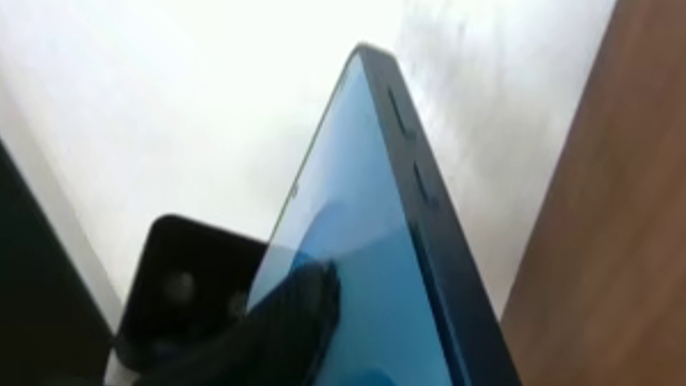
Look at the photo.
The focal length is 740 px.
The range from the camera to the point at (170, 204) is 0.508m.
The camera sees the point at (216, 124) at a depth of 0.465m.
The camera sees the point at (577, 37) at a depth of 0.505m.
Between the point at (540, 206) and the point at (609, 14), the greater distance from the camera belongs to the point at (540, 206).
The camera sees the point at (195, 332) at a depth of 0.214m.
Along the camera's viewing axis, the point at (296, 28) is 0.426m out.
